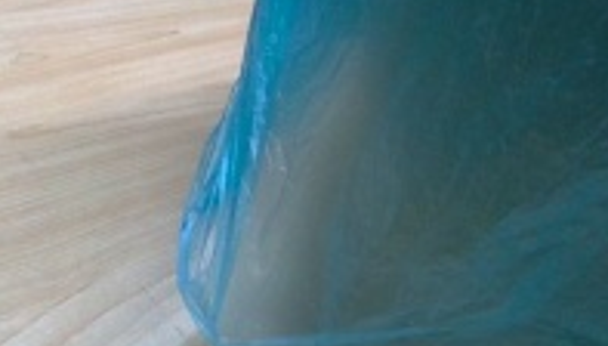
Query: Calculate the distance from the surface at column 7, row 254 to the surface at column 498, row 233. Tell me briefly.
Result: About 19.0 centimeters, straight-line.
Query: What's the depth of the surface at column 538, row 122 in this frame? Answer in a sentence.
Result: I'd say 11.3 centimeters.
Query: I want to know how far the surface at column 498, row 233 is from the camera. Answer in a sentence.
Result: It's 12.9 centimeters away.
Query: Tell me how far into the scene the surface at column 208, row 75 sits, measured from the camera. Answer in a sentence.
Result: That's 38.7 centimeters.
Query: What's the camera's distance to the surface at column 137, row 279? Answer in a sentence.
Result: It's roughly 25.7 centimeters from the lens.
